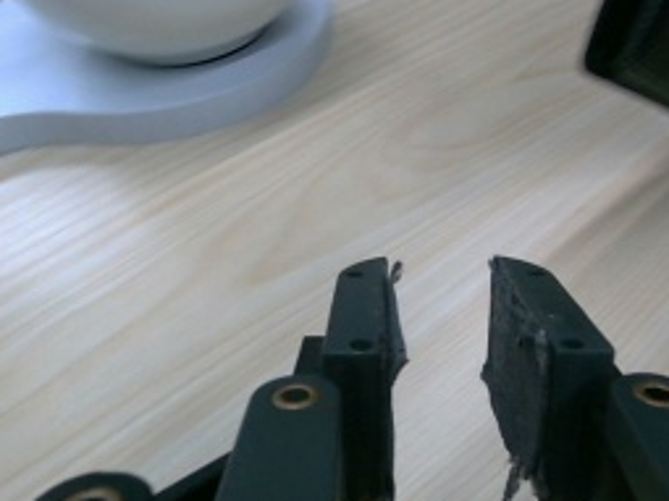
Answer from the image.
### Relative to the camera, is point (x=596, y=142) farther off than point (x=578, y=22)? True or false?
False.

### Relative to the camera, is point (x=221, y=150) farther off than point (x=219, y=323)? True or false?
True.

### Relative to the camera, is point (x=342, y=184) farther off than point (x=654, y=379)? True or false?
True.

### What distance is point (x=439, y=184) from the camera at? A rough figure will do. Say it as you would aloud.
Two hundred fifteen millimetres.

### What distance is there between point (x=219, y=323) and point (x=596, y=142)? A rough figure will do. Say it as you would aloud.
One hundred sixty-five millimetres.

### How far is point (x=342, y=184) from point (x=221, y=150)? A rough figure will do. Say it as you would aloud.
Fifty-three millimetres.

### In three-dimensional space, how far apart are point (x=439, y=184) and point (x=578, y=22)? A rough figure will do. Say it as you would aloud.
One hundred forty-eight millimetres.

